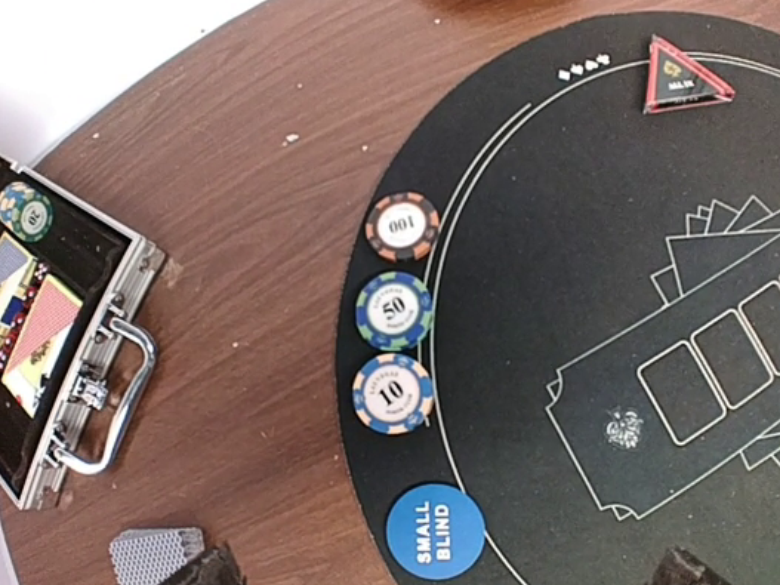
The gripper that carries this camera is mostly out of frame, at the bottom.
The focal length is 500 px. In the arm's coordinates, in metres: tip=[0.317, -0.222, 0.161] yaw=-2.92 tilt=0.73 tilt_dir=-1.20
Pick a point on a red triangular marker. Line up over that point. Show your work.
Red triangular marker: pixel (681, 82)
Spot straight below the gripper: (483, 521)
Error right in the picture ≈ 0.139 m
Error up in the picture ≈ 0.255 m
Picture right, in the arm's axes = (cos(yaw), sin(yaw)) = (cos(-2.92), sin(-2.92)) = (-0.976, -0.220)
Picture up, in the arm's axes = (-sin(yaw), cos(yaw)) = (0.220, -0.976)
Move = error right * picture right + error up * picture up = 0.139 * (-0.976, -0.220) + 0.255 * (0.220, -0.976) = (-0.080, -0.279) m
Goal = tip + move = (0.317, -0.222) + (-0.080, -0.279) = (0.237, -0.501) m
Length of the move = sqrt((-0.080)^2 + (-0.279)^2) = 0.290 m
Lined up before moving (within 0.02 m)? 0.290 >= 0.02, so no
